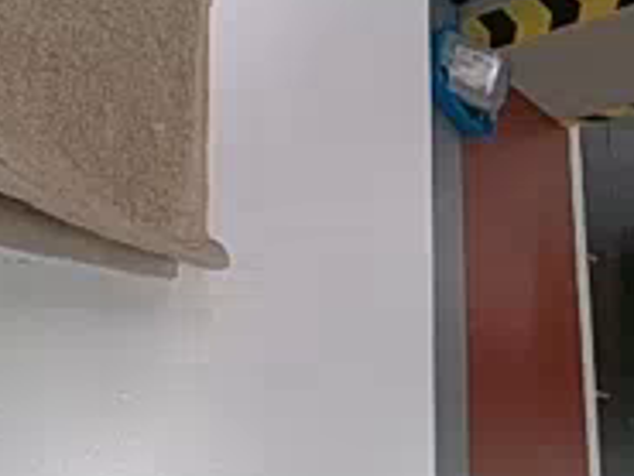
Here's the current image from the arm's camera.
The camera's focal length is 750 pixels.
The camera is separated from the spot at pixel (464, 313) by 85.1 inches.
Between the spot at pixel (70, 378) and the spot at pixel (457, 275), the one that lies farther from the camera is the spot at pixel (457, 275).
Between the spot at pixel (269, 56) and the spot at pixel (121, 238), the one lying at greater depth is the spot at pixel (269, 56).
